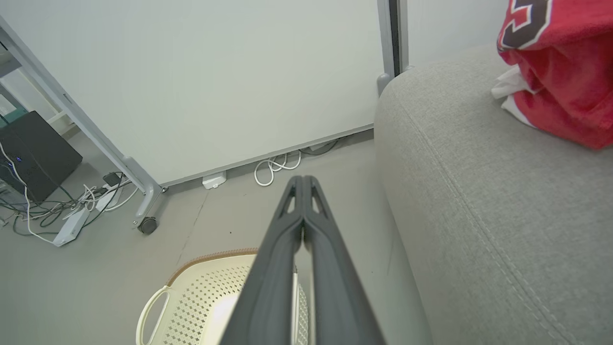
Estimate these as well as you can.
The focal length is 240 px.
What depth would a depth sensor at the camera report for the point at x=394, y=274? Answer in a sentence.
It's about 508 mm away.
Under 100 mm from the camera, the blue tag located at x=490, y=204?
I'd need a view that shows the blue tag, and this one doesn't.
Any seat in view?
Yep.
